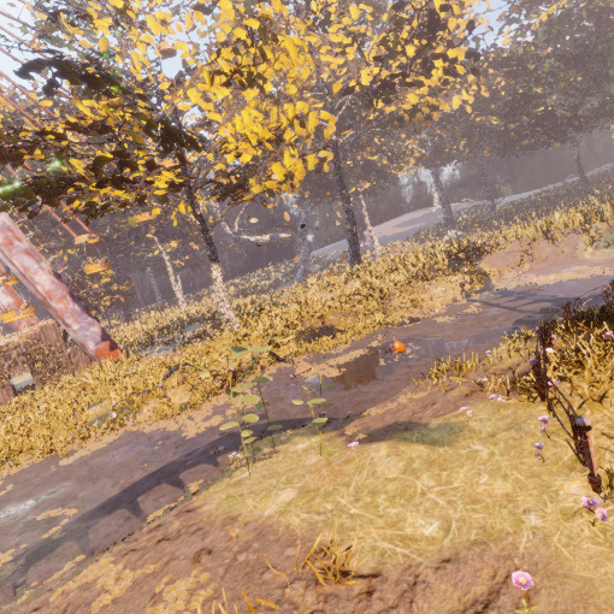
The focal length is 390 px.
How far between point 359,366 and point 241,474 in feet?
20.9

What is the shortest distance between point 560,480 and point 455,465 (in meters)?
1.36

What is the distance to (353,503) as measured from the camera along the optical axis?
552 cm

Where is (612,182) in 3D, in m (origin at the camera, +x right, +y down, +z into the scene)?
(37.61, -15.34, 44.14)

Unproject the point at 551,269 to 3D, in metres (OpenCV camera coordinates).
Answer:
(12.87, -1.99, 19.21)

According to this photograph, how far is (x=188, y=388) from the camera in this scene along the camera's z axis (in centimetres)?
1509

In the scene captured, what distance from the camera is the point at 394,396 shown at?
9.86 m

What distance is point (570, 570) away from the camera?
143 inches

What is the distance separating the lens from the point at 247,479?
7.54 m

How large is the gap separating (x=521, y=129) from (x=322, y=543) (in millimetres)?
52061

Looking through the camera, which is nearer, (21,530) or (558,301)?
(21,530)

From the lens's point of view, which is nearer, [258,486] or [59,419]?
[258,486]

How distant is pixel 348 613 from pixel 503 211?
56.9 m

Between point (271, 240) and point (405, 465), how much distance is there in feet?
206

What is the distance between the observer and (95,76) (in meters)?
12.2

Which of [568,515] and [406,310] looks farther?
[406,310]

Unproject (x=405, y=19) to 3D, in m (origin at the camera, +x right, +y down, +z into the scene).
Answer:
(7.01, -20.41, 26.09)

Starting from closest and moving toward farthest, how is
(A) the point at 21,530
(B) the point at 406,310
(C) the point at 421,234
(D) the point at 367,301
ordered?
(A) the point at 21,530, (B) the point at 406,310, (D) the point at 367,301, (C) the point at 421,234

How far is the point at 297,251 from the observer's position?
68.6 m

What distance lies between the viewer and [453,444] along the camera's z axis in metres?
6.15

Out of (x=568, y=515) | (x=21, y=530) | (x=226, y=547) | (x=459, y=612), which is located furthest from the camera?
(x=21, y=530)

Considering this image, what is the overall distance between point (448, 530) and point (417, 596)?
912 millimetres

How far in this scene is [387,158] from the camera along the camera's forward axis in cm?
5031
